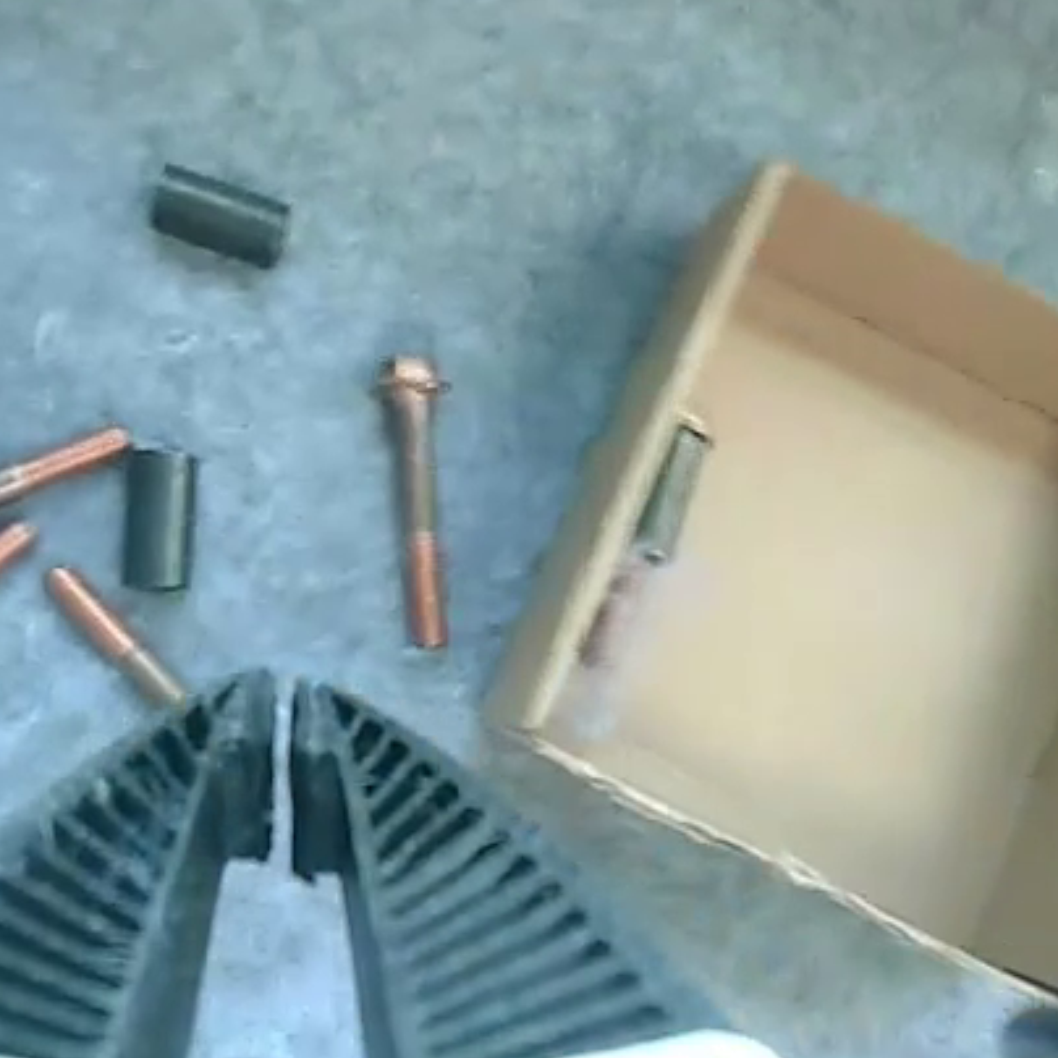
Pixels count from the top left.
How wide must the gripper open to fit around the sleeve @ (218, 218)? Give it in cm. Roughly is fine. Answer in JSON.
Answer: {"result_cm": 2}
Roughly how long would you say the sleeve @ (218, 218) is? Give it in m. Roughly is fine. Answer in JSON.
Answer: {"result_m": 0.04}
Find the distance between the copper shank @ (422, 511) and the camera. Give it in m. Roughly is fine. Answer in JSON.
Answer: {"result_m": 0.31}
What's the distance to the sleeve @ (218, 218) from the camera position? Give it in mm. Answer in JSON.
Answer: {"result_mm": 304}
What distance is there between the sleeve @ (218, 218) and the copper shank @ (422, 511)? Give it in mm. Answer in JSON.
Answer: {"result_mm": 92}
